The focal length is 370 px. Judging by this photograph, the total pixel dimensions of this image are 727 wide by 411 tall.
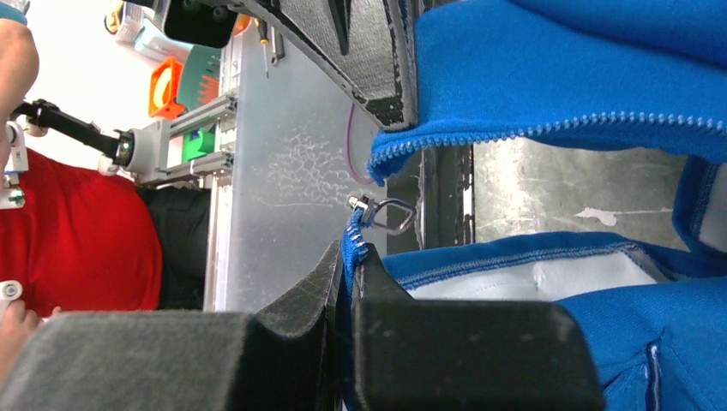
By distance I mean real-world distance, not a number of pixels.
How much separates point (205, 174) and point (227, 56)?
0.265 m

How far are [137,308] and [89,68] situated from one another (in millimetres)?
1951

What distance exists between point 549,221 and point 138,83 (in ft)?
8.739

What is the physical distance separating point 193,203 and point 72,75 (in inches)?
73.70

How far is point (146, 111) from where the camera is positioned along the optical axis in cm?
234.0

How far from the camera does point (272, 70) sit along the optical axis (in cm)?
69.9

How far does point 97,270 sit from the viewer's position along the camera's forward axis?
799mm

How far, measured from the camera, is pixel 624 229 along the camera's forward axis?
331 millimetres

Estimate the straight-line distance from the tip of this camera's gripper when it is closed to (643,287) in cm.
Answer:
21.1

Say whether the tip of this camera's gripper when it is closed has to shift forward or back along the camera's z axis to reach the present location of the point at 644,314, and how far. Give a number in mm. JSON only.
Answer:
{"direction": "forward", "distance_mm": 82}

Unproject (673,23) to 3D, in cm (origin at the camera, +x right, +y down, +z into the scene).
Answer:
(9.8, -5.8, 11.8)

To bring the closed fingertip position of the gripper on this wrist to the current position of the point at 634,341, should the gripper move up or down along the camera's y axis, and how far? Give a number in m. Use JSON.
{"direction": "down", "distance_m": 0.066}

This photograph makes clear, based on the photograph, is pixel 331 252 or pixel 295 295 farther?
pixel 331 252

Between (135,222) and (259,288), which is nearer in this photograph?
(259,288)

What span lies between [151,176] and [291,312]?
3.261 ft

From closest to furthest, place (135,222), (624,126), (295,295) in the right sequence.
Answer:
(295,295), (624,126), (135,222)

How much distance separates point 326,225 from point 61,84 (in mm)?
2316

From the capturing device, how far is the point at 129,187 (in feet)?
3.058

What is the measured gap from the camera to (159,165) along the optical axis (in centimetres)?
89.7

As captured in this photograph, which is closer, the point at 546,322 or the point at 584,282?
the point at 546,322

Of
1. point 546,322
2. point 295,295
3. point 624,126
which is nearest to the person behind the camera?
point 546,322

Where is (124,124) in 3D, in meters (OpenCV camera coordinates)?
(-1.496, -0.483, 2.245)

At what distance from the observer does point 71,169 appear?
834 millimetres

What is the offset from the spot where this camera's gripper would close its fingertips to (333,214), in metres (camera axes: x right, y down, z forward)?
(-0.050, -0.003, 0.408)

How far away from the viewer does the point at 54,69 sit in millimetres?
2027

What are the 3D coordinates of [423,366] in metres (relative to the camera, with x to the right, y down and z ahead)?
(0.004, 0.013, 0.030)

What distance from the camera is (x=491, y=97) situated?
12.4 cm
